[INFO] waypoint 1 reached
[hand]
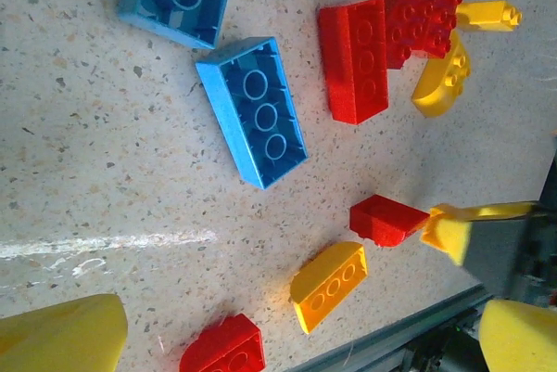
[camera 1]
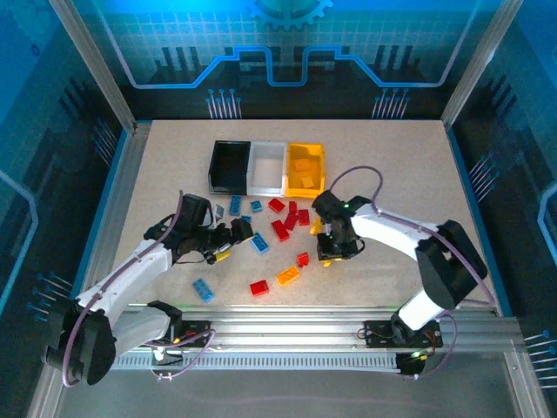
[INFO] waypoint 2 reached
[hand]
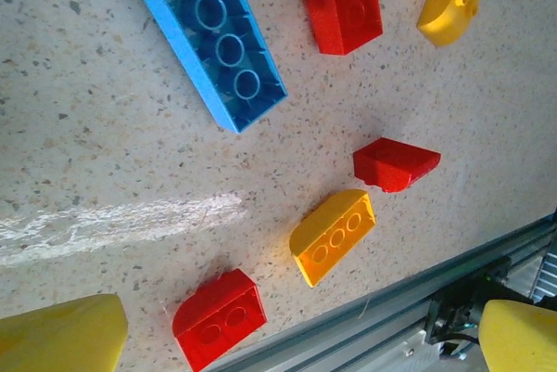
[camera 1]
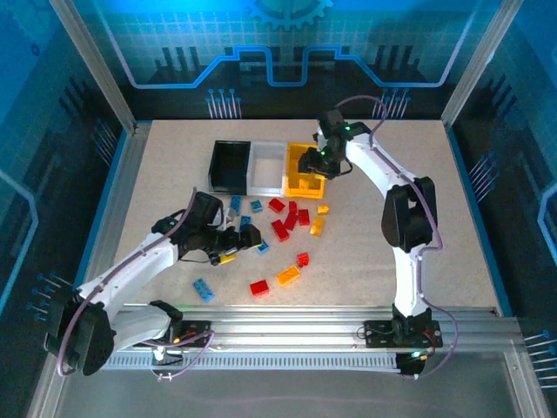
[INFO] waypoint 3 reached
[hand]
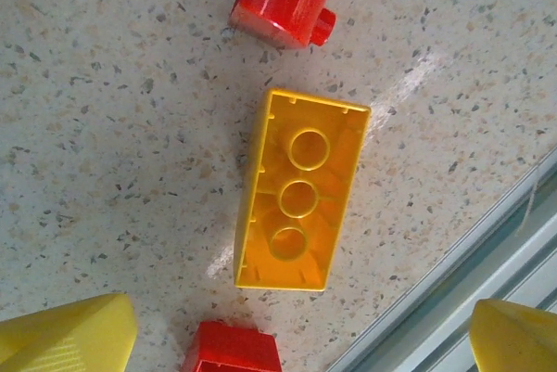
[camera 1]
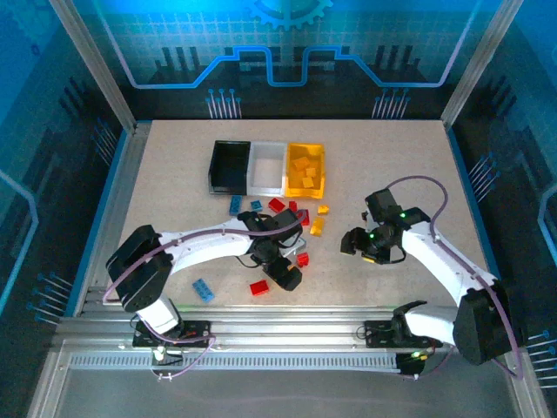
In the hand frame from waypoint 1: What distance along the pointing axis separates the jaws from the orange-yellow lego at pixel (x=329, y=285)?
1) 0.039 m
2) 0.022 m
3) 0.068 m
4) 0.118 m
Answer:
4
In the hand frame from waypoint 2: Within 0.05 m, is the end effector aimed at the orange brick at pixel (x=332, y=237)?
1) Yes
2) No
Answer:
2
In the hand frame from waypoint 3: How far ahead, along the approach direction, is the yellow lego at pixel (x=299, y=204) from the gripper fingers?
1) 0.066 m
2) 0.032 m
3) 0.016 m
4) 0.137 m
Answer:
2
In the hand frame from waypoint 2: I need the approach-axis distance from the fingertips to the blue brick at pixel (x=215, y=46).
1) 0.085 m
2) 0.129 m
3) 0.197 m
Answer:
1
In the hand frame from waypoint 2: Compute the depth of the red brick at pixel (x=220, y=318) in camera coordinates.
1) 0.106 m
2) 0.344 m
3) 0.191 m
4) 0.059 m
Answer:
3
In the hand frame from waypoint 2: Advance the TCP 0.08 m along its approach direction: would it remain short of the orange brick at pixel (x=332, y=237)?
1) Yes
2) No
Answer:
1
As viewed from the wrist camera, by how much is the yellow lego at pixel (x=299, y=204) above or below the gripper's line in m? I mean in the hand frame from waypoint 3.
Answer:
0.015 m up.
